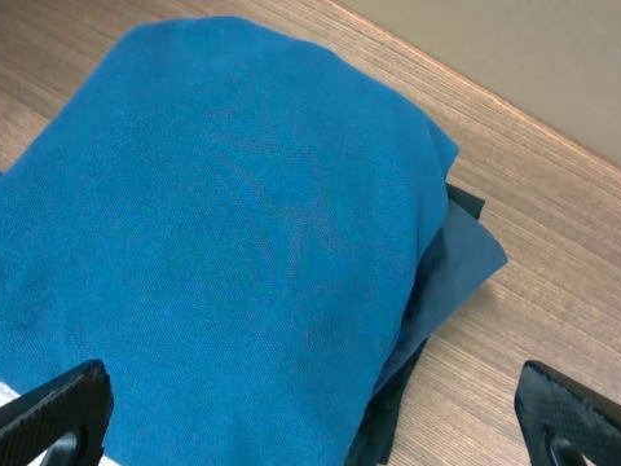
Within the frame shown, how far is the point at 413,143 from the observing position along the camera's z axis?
0.774 feet

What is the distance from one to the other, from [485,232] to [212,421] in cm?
22.1

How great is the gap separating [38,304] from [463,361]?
30.0 cm

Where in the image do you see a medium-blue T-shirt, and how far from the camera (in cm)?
(214, 221), 19.6 cm

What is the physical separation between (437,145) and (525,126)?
219 millimetres

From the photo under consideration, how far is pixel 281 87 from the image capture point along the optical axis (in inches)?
8.96

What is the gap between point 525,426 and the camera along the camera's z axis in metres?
0.09

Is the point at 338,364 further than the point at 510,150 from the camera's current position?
No

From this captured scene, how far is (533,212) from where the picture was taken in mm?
388

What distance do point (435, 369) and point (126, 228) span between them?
0.854ft

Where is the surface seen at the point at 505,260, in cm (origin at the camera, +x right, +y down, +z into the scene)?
(13.5, 1.9, 28.7)

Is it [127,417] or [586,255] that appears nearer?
[127,417]

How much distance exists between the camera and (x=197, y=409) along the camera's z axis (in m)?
0.18

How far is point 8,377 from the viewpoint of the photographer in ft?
0.62

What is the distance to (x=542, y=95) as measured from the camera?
38.8cm

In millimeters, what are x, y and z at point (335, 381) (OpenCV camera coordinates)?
(11, 65, 184)

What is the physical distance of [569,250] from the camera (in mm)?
378

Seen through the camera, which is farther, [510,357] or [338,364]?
[510,357]
